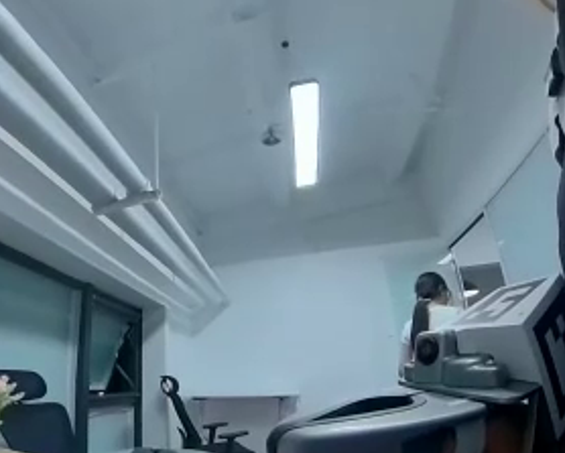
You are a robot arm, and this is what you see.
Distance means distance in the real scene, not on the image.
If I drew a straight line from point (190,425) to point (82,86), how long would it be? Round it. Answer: Roughly 2.7 m.
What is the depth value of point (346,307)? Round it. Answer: Roughly 3.6 m.
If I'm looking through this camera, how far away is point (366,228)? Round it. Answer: Roughly 4.1 m.
